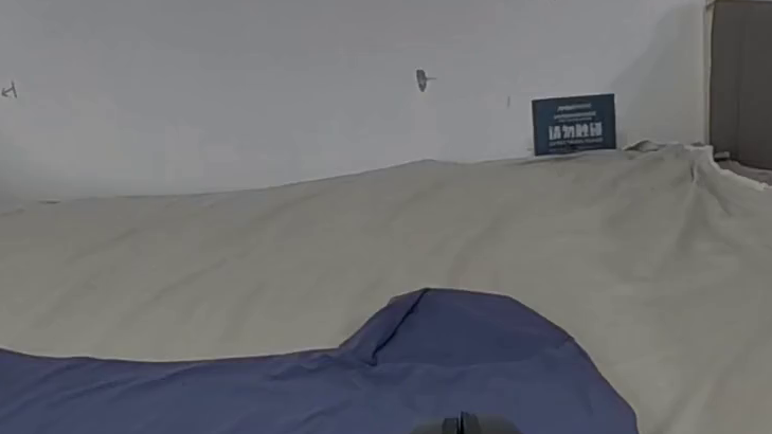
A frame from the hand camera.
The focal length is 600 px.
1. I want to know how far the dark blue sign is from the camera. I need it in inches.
49.0 in
